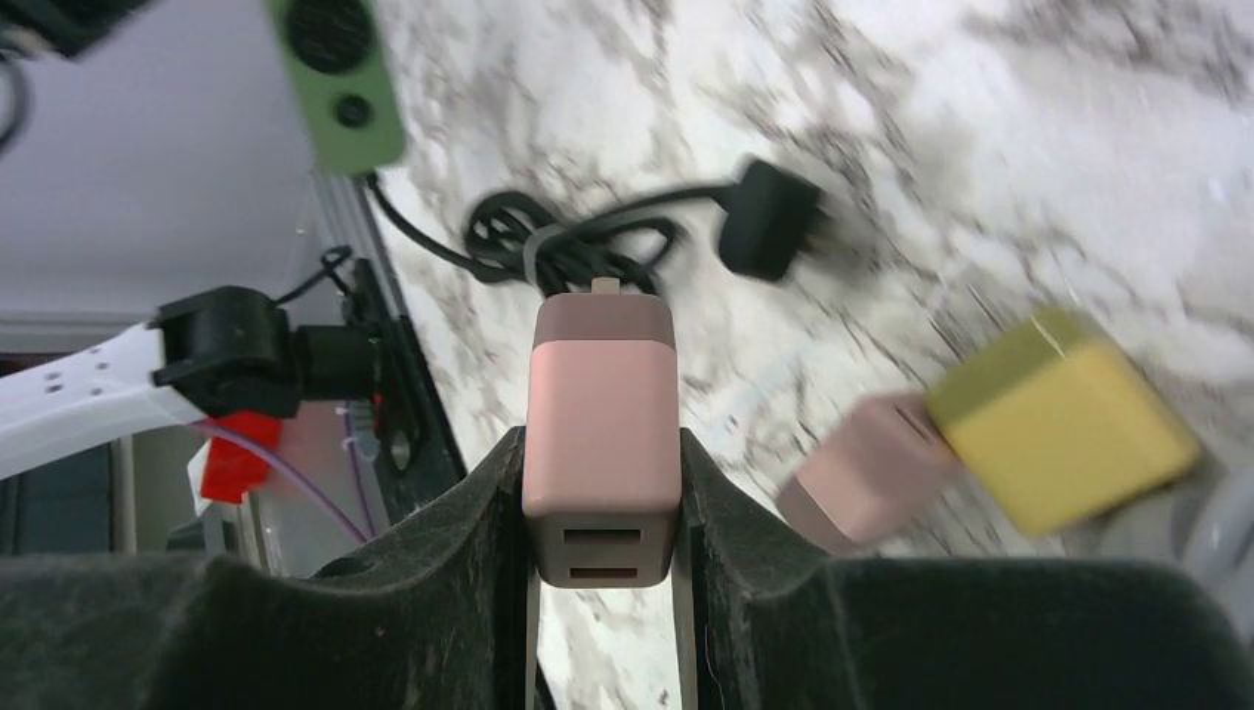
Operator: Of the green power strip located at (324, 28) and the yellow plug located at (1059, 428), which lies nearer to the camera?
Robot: yellow plug
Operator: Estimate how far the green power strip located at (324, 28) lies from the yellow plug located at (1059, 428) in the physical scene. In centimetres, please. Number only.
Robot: 31.2
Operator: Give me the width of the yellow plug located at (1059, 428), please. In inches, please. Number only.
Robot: 1.6
